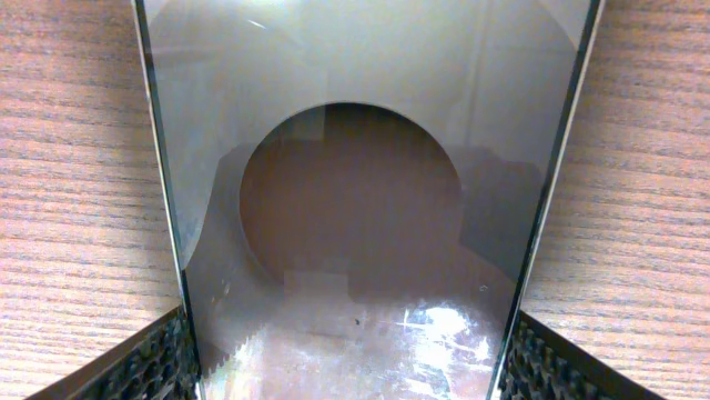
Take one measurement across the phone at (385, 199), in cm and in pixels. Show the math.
Actual size ~ 8.6 cm
Endpoints: (165, 199), (548, 199)
Size in pixels = 548 - 165 = 383 px
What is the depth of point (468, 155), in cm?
7.6
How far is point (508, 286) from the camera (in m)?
0.09
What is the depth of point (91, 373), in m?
0.06
